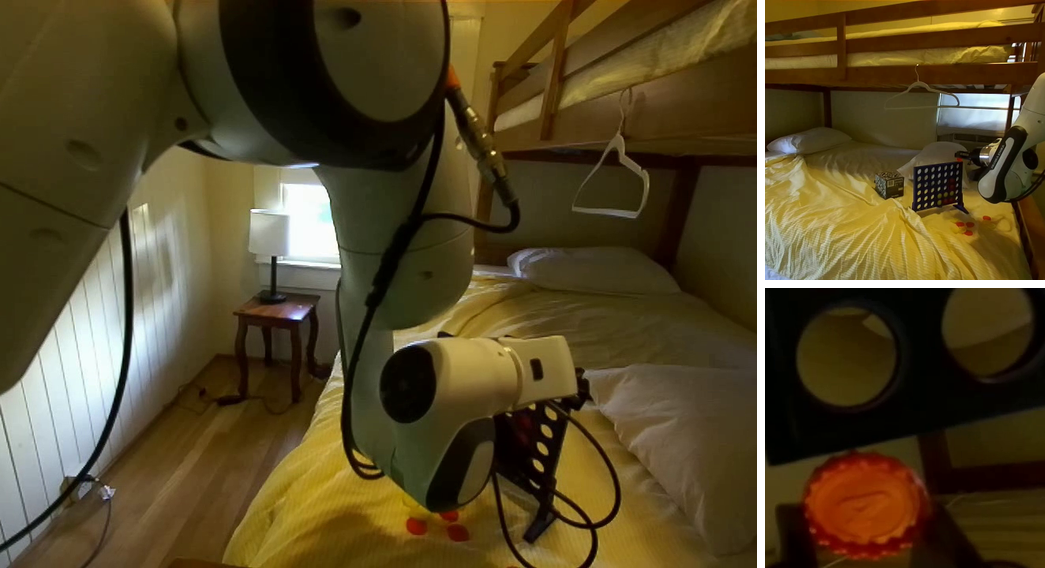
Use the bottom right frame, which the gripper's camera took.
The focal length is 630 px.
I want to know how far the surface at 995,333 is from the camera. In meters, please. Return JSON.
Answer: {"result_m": 1.640}
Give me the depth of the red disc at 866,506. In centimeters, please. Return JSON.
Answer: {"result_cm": 15.8}
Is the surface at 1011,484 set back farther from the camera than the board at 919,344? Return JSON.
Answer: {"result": true}
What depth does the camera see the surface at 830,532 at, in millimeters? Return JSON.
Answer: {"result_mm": 155}
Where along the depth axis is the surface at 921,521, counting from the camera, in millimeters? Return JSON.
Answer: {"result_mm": 161}
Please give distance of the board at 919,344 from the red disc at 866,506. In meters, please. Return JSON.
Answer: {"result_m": 0.041}
